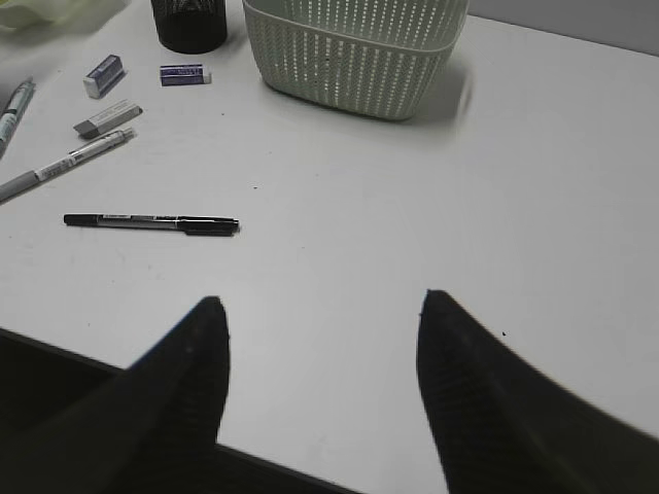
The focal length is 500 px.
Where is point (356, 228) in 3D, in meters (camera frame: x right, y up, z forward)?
(0.020, -0.001, 0.424)

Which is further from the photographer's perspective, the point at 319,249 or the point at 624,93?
the point at 624,93

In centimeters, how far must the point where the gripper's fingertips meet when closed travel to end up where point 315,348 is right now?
24.4

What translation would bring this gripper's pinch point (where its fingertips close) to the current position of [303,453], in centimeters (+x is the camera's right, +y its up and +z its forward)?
(-1.7, -11.4, 19.4)

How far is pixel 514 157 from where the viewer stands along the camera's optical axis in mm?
489

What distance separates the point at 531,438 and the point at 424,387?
1.99 inches

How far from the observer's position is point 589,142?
509mm

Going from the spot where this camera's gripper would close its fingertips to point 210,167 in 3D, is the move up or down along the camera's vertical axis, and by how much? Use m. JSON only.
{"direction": "up", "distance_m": 0.080}

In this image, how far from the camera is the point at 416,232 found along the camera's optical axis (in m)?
0.426

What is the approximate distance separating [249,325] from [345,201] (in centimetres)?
14.1

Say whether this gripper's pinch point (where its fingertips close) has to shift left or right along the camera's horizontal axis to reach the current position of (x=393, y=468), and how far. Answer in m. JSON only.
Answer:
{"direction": "right", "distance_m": 0.039}

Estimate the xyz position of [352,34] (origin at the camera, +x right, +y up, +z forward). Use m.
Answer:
(0.023, 0.224, 0.586)

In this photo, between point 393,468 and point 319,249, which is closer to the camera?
point 393,468

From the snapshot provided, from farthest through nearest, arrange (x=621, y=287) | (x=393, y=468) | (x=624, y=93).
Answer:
(x=624, y=93) > (x=621, y=287) > (x=393, y=468)

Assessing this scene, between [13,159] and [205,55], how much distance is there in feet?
0.721

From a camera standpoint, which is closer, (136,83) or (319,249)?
(319,249)

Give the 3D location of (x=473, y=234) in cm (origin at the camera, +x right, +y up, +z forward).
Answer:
(11.9, -0.5, 42.8)

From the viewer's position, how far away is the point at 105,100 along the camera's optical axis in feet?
1.637

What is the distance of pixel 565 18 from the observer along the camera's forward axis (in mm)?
622

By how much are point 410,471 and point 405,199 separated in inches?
8.73

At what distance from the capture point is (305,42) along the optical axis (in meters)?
0.457

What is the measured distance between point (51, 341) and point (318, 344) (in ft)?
0.598

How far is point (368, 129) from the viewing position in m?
0.501

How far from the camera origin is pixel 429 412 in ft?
0.370

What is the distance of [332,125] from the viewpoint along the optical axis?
501mm

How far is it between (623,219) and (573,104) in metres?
0.158

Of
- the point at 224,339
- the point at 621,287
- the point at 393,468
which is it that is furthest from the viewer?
the point at 621,287
